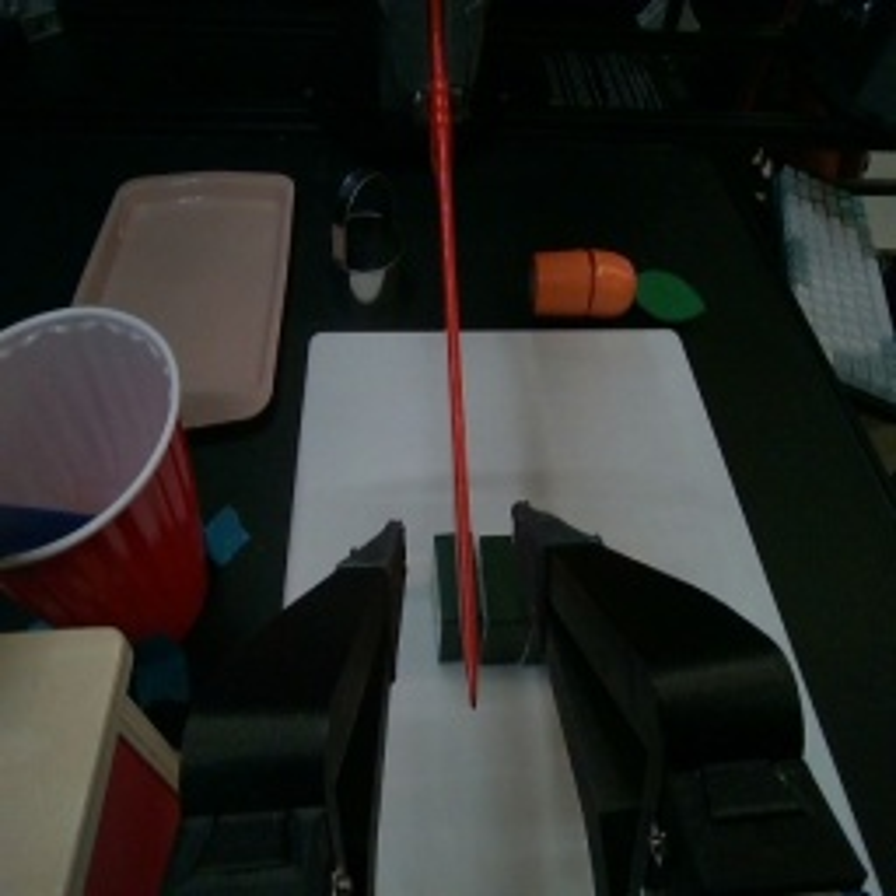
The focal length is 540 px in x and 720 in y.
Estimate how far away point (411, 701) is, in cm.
27.6
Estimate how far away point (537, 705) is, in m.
0.276
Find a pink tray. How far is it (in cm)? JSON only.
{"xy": [204, 257], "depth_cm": 44.6}
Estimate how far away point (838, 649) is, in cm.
30.8
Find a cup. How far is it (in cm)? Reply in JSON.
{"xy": [92, 432], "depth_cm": 27.2}
